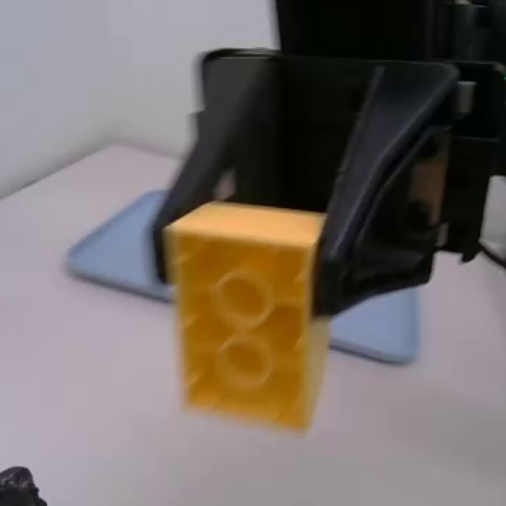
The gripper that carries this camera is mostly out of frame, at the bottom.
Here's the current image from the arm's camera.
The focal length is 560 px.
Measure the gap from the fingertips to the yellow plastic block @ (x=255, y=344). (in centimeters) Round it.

3 centimeters

